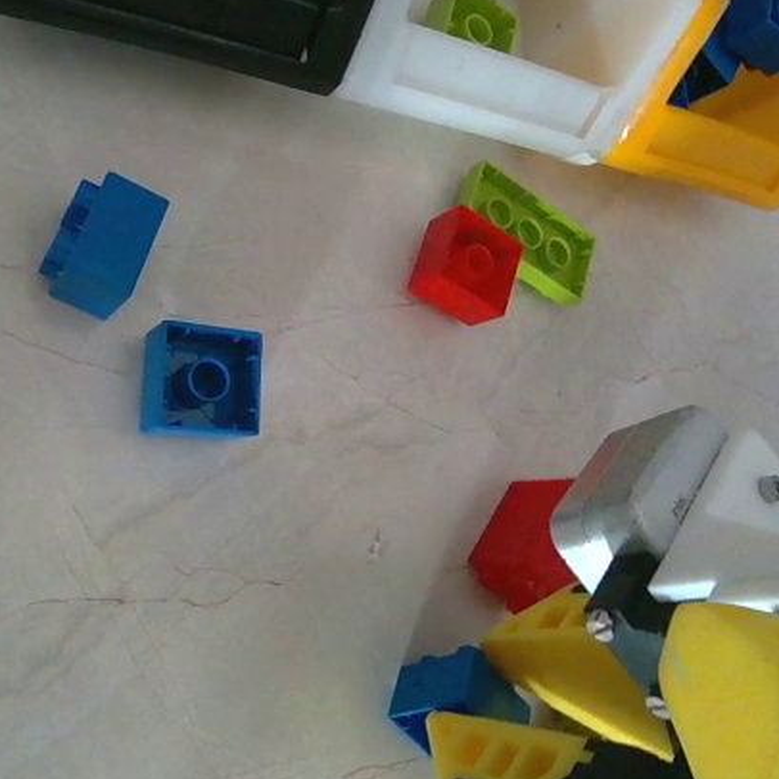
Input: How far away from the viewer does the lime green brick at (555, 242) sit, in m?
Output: ~0.309 m
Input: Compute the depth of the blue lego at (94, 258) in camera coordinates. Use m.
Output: ~0.203 m
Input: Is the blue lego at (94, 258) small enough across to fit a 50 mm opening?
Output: yes
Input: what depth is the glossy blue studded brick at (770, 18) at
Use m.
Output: ~0.319 m
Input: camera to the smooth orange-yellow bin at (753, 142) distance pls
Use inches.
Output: ~12.7 in
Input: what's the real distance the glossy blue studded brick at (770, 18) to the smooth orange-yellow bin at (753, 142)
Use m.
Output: ~0.053 m
